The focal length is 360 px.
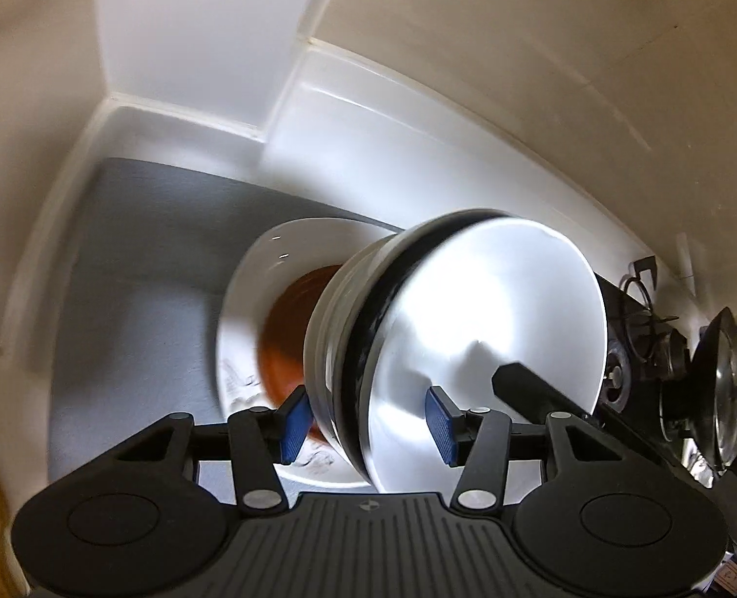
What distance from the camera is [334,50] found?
323 millimetres

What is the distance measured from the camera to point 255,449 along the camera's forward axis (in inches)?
3.16

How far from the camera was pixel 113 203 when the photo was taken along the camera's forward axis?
23.9 centimetres

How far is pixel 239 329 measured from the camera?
25.3 centimetres

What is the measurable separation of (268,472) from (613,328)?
62.4 centimetres

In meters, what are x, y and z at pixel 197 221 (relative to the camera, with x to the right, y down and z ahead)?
(-0.138, -0.063, 0.271)

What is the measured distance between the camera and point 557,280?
14.5cm

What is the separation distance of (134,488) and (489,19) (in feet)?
1.316

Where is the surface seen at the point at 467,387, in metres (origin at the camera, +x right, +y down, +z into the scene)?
(0.047, 0.042, 0.166)

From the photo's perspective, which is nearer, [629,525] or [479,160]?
[629,525]

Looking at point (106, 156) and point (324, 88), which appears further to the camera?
point (324, 88)

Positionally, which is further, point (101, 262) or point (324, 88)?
point (324, 88)

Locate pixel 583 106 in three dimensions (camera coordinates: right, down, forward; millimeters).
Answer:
(247, -225, 328)

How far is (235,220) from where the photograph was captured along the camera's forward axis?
0.286 meters

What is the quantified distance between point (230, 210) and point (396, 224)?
165 millimetres

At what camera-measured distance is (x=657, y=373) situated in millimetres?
568

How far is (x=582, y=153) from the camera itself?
0.403 metres

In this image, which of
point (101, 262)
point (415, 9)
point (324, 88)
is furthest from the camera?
point (324, 88)

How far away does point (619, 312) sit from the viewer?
53.9 centimetres

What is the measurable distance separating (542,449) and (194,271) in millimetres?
263

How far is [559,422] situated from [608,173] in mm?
493

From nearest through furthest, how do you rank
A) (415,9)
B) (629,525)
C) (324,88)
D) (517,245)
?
(629,525), (517,245), (415,9), (324,88)

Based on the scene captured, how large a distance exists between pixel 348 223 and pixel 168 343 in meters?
0.171
